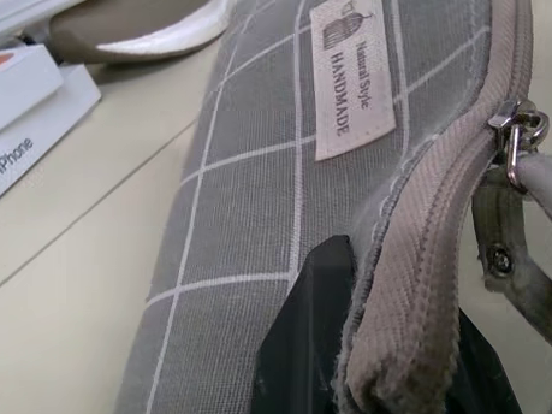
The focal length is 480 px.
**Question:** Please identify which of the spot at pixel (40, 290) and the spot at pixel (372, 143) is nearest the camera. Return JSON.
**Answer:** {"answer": "spot at pixel (372, 143)"}

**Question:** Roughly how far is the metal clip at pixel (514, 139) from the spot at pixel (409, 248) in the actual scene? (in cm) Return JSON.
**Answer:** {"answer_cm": 3.0}

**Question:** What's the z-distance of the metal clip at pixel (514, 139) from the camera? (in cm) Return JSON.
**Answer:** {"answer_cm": 7.5}

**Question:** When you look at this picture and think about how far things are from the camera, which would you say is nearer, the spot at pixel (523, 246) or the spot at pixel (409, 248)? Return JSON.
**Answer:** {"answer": "spot at pixel (409, 248)"}

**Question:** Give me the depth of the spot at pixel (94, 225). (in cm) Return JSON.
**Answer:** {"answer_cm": 22.2}

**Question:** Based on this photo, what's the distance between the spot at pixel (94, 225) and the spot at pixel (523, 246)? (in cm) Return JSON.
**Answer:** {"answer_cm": 18.5}

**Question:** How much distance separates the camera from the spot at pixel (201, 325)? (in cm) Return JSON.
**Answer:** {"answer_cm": 11.0}

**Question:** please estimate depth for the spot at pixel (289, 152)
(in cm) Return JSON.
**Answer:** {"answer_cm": 12.8}

